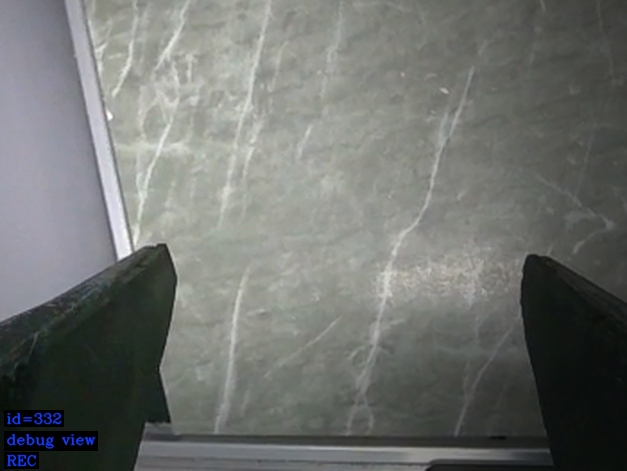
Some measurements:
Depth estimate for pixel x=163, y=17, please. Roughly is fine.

36 centimeters or so.

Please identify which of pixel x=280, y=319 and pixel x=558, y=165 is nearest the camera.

Going with pixel x=558, y=165.

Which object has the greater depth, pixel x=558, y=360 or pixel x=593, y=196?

The more distant is pixel x=593, y=196.

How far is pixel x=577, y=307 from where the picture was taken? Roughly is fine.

Looks like 11 centimeters.

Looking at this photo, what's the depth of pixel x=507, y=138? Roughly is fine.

Close to 34 centimeters.

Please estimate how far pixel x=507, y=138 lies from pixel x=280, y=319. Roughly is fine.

Approximately 16 centimeters.

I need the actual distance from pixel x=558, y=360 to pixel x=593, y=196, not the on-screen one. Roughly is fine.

Best guess: 24 centimeters.

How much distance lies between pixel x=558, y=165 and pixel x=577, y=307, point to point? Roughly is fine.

It's about 24 centimeters.

